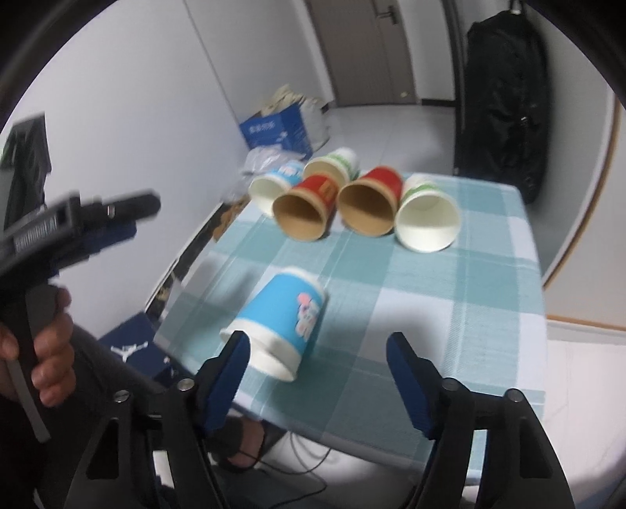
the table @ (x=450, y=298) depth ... 20.9 centimetres.
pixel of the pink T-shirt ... Not in this picture.
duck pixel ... No duck visible.
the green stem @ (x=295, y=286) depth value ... Not visible.
